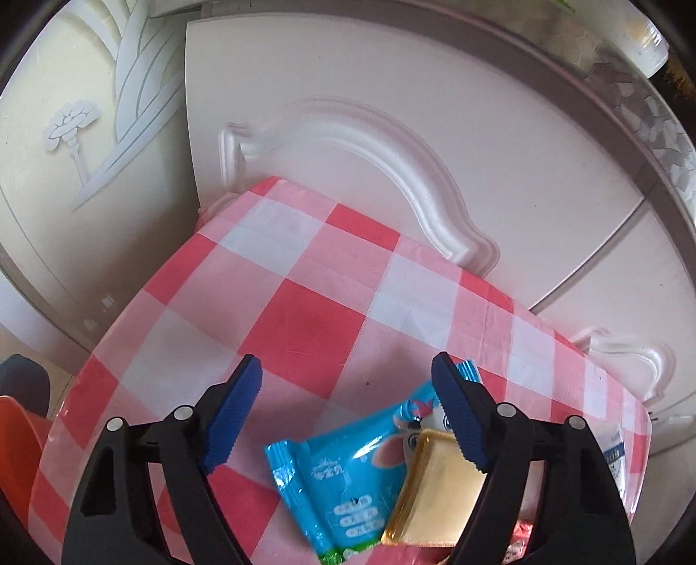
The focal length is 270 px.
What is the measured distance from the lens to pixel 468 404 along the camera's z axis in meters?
0.077

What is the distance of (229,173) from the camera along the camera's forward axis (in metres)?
0.247

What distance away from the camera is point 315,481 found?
0.092 metres

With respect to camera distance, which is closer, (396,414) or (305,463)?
(305,463)

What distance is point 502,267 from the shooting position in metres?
0.189

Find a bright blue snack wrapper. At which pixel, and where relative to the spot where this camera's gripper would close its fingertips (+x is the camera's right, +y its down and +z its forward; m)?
[348, 473], offset (0.000, 0.046, -0.034)

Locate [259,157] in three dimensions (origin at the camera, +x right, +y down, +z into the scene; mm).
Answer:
(-83, -119, 216)

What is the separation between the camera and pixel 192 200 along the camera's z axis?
39.8 cm

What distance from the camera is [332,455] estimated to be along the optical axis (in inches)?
3.91

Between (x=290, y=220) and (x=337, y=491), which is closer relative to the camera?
(x=337, y=491)

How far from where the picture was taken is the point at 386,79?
127 mm

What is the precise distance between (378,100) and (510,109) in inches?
3.26

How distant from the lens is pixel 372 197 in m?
0.199

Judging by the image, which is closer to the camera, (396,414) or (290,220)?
(396,414)

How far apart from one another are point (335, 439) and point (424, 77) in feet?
0.649

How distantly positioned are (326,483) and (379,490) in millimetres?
24

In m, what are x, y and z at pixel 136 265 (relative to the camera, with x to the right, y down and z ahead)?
(-0.357, -0.037, 0.343)

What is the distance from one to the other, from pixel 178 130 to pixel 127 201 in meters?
0.125

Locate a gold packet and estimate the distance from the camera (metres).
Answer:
(435, 496), 0.088 metres
